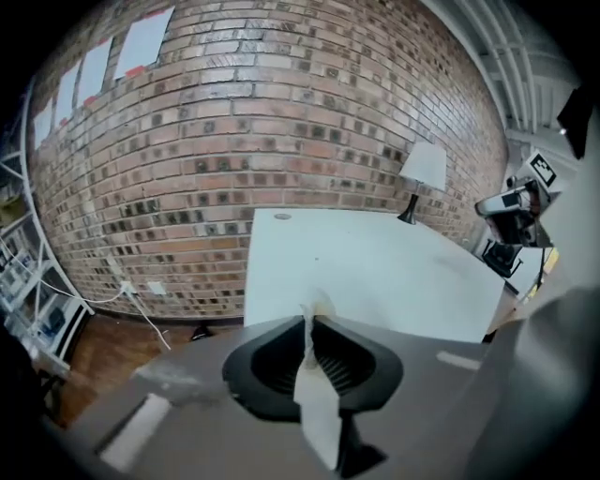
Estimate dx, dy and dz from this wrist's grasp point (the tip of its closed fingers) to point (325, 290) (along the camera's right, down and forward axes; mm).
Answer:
(25, 17, 102)

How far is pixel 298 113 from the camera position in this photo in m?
0.377

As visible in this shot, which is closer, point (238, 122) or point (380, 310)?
point (380, 310)

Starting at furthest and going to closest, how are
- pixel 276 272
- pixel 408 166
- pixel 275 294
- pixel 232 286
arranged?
pixel 232 286 → pixel 408 166 → pixel 276 272 → pixel 275 294

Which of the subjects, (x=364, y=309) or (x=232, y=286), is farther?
(x=232, y=286)

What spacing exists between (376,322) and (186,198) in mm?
650

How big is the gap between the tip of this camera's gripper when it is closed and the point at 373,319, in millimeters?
116

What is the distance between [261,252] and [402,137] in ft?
2.559

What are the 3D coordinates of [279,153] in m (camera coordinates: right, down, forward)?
(-0.085, -0.316, 0.436)

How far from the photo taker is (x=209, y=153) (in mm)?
372

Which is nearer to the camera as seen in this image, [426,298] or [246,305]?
[246,305]

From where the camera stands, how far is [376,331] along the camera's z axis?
0.073m

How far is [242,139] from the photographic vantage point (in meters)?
0.380

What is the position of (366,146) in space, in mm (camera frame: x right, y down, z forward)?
(251, -402, 486)

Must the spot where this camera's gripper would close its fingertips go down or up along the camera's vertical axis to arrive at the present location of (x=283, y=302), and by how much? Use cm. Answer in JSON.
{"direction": "down", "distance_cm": 2.6}

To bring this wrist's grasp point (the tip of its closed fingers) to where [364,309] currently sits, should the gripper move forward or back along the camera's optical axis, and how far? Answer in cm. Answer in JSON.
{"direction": "forward", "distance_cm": 7.4}

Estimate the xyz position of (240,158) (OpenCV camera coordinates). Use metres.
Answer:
(-0.216, -0.290, 0.411)

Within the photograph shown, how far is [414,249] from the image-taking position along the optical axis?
35.5cm

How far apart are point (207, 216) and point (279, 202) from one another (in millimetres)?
285

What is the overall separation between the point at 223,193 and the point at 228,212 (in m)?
0.073

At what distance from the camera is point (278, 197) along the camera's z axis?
51.7 centimetres

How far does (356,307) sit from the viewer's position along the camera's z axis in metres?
0.187

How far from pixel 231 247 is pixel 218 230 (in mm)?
89

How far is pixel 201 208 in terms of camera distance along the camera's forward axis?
45.4 centimetres

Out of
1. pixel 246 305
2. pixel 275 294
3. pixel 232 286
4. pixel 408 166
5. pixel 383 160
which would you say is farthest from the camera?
pixel 232 286

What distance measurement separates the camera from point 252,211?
0.517 meters
